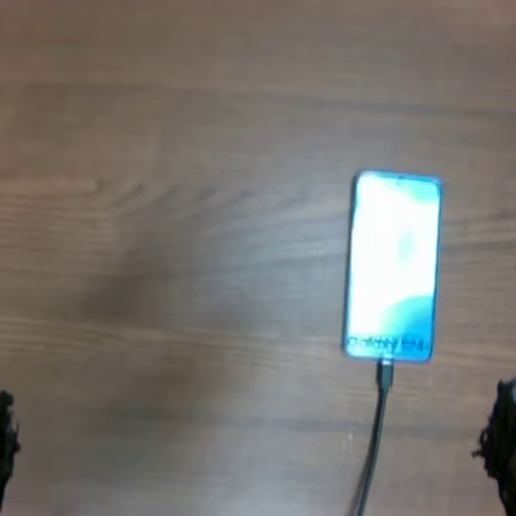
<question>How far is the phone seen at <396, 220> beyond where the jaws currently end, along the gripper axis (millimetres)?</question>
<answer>305 millimetres</answer>
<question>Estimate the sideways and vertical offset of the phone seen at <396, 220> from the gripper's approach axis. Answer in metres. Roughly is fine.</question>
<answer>right: 0.14 metres; down: 0.07 metres</answer>
